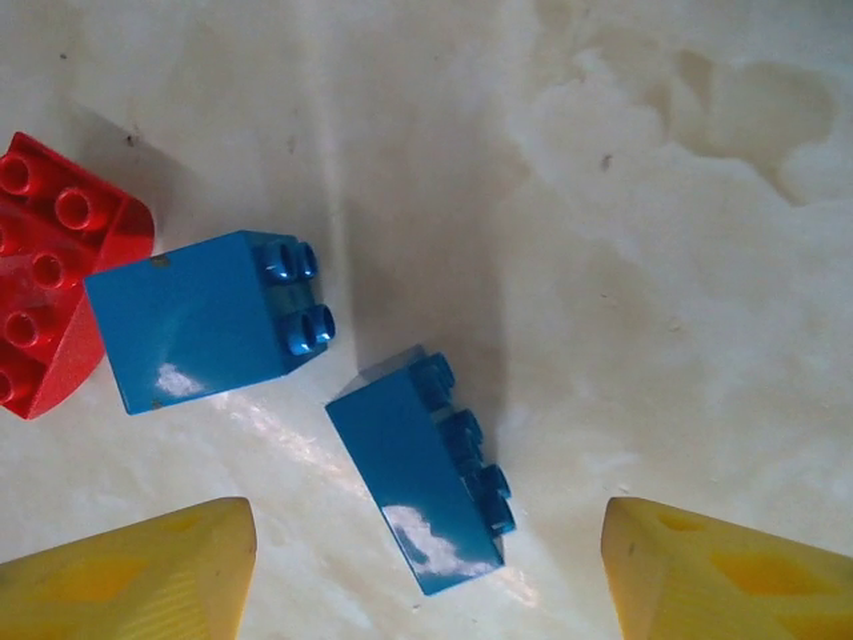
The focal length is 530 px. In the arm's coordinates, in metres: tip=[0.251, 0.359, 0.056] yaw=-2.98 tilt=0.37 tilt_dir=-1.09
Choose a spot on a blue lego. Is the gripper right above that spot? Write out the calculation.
Blue lego: at (220, 314)
Spot straight below the gripper: (439, 485)
Error right in the image ≈ -0.046 m
Error up in the image ≈ 0.036 m
Image right, in the arm's axes = (cos(yaw), sin(yaw)) = (cos(-2.98), sin(-2.98)) = (-0.987, -0.161)
Image up, in the arm's axes = (-sin(yaw), cos(yaw)) = (0.161, -0.987)
Move = error right × image right + error up × image up = -0.046 × (-0.987, -0.161) + 0.036 × (0.161, -0.987) = (0.051, -0.028) m
Goal = tip + move = (0.251, 0.359) + (0.051, -0.028) = (0.302, 0.331) m
Length of the move = √(0.051² + (-0.028)²) = 0.058 m
Lined up (within 0.02 m)? 0.058 ≥ 0.02, so no
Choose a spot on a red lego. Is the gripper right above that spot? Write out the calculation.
Red lego: at (69, 227)
Spot straight below the gripper: (439, 485)
Error right in the image ≈ -0.084 m
Error up in the image ≈ 0.055 m
Image right, in the arm's axes = (cos(yaw), sin(yaw)) = (cos(-2.98), sin(-2.98)) = (-0.987, -0.161)
Image up, in the arm's axes = (-sin(yaw), cos(yaw)) = (0.161, -0.987)
Move = error right × image right + error up × image up = -0.084 × (-0.987, -0.161) + 0.055 × (0.161, -0.987) = (0.092, -0.041) m
Goal = tip + move = (0.251, 0.359) + (0.092, -0.041) = (0.343, 0.318) m
Length of the move = √(0.092² + (-0.041)²) = 0.101 m
Lined up (within 0.02 m)? 0.101 ≥ 0.02, so no
